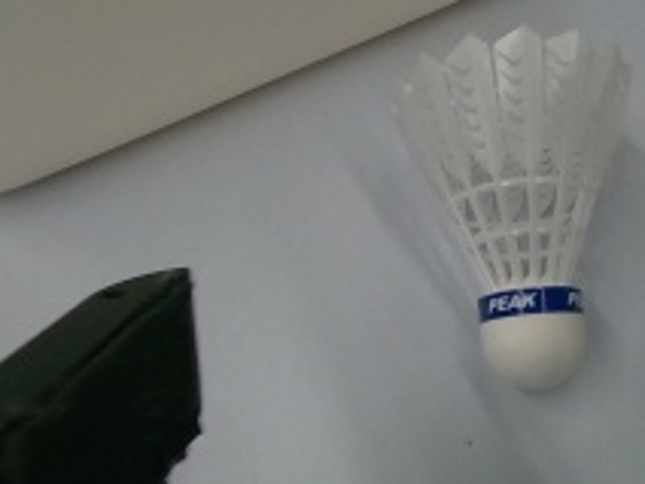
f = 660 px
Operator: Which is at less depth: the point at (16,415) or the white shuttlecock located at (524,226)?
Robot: point at (16,415)
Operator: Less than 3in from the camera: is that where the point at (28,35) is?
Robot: no
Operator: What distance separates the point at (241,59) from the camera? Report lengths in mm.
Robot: 203
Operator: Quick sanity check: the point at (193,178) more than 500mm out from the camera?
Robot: no
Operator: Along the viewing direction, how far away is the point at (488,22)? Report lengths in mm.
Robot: 229
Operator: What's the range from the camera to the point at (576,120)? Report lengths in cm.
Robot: 15.6
